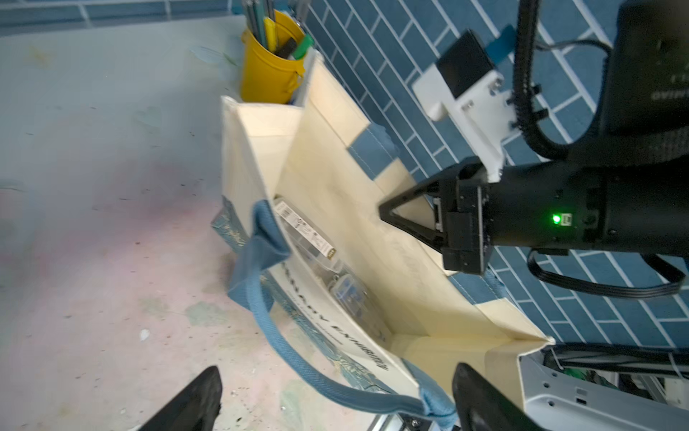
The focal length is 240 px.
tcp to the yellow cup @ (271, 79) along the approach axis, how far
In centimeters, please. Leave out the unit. 36.6
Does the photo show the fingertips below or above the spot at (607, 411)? above
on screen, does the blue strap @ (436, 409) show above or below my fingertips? below
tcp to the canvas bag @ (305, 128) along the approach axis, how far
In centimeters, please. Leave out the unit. 19.9
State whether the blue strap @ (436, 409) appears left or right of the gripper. right
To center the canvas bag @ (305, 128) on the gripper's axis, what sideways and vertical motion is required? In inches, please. left: 1.3; up: 2.5
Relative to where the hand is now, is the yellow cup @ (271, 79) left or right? left
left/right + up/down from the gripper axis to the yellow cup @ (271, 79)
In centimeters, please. left: 10.2; up: 11.2
